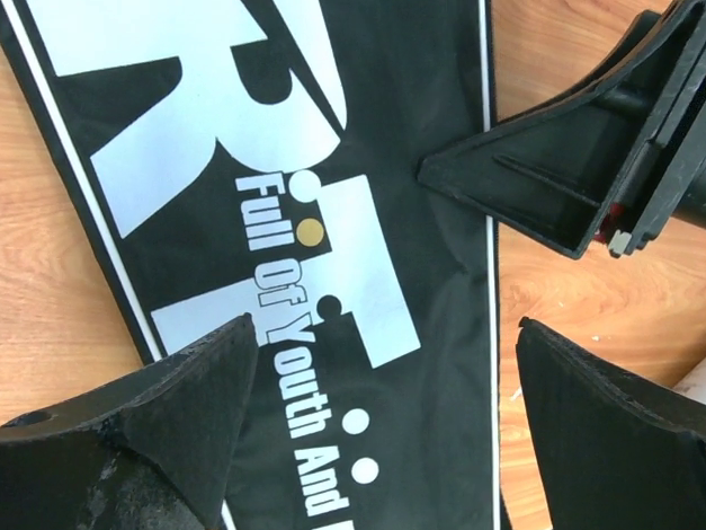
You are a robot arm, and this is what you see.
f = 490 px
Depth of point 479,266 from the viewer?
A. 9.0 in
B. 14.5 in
A
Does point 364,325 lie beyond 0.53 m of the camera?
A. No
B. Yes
A
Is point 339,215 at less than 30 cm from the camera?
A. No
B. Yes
B
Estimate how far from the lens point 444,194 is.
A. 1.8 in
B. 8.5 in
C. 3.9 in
B
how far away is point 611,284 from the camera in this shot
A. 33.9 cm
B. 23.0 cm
A
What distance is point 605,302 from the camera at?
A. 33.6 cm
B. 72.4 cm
A
